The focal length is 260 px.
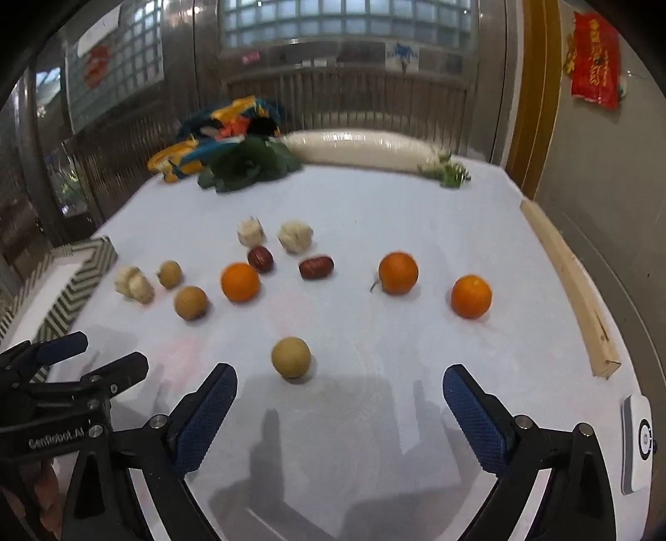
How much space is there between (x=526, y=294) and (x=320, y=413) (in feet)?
0.711

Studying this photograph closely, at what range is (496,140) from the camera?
474 mm

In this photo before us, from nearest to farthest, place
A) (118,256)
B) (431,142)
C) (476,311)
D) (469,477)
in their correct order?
(469,477), (476,311), (118,256), (431,142)

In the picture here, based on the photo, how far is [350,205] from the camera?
30.8cm

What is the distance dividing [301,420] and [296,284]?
11.2 cm

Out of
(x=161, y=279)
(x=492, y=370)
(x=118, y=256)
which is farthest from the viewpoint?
(x=118, y=256)

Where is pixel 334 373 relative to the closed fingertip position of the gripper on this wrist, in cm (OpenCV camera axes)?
(-0.2, 1.2, 2.7)

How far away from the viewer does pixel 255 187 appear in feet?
1.178

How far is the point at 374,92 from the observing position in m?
0.464

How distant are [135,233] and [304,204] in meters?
0.265

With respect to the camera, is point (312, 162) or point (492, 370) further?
point (312, 162)

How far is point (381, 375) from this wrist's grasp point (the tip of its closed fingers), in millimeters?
40

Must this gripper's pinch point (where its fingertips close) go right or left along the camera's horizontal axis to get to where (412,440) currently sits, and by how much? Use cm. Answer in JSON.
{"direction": "right", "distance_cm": 4.3}

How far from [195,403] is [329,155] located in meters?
0.432

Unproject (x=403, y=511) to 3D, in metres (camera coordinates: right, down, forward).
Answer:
(0.036, 0.114, 0.096)

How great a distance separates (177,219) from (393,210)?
30.1 cm

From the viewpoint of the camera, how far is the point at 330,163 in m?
0.421

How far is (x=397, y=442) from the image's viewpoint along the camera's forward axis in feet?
0.409

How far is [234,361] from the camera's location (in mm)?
162

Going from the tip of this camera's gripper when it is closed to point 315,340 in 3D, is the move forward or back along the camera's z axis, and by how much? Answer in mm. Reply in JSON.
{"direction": "forward", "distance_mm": 45}

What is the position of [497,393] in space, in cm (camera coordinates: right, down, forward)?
(10.9, 6.6, 13.8)

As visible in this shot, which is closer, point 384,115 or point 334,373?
point 334,373

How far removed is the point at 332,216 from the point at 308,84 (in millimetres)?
458

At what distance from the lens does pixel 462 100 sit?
16.96 inches

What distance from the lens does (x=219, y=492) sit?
10.0 centimetres

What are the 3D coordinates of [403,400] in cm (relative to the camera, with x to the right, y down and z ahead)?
(4.1, 6.4, 14.2)

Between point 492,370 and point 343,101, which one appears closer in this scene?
point 492,370
